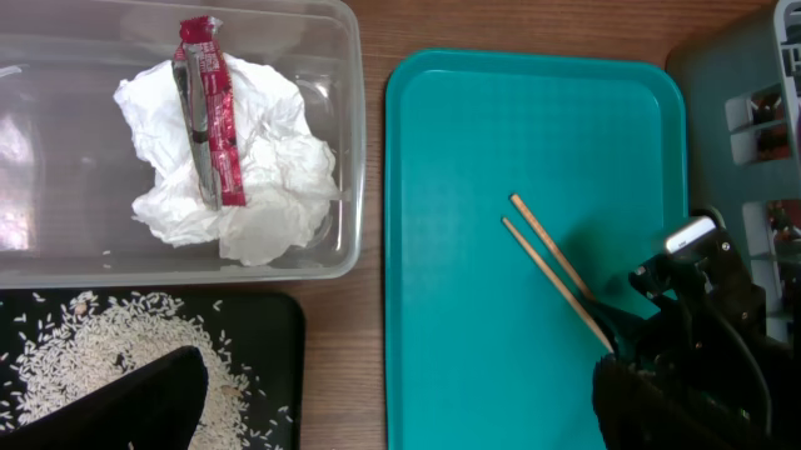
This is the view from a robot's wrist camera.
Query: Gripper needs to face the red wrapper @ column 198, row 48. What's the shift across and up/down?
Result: Left 4.9 inches, then up 2.4 inches.
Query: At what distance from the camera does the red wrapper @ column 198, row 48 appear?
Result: 9.8 inches.
